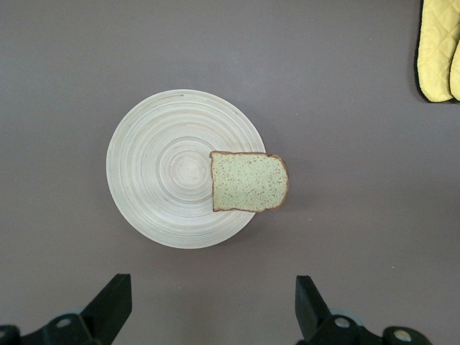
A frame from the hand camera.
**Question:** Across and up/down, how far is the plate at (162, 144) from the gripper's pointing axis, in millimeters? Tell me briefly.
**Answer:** Go 125 millimeters to the left and 90 millimeters up.

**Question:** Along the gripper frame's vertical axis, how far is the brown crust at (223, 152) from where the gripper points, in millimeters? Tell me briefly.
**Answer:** It's 73 millimeters up in the gripper's frame.

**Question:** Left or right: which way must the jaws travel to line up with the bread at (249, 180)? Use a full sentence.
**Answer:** To grasp the bread at (249, 180), the jaws have to slide right.

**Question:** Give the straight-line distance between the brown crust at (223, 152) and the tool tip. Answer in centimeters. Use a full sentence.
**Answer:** Right now, the brown crust at (223, 152) is 37.1 centimeters from the gripper tips.

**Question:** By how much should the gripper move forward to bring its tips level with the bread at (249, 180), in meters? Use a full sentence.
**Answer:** Along the gripper's pointing direction, the bread at (249, 180) lies ahead of the fingertips by 0.346 meters.

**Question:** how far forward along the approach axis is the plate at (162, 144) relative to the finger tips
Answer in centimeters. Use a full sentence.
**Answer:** Only counting the approach direction, the plate at (162, 144) is forward of the fingertip plane by 37.9 centimeters.

